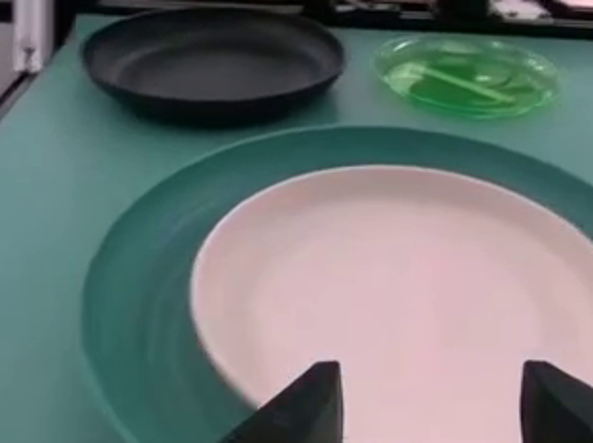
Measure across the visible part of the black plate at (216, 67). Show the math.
Real span ≈ 18.9 cm
Edges: (86, 67), (341, 67)
Span in the image = 341 − 86 = 255 px
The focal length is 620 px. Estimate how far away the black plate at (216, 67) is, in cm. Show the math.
Distance = focal length × real span / span in the image = 620 × 18.9 / 255 = 46.0 cm
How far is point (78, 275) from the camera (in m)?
0.312
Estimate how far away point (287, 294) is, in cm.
28.1
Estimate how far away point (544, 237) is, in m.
0.307
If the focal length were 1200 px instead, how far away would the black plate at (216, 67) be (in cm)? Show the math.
Distance = focal length × real span / span in the image = 1200 × 18.9 / 255 = 88.9 cm
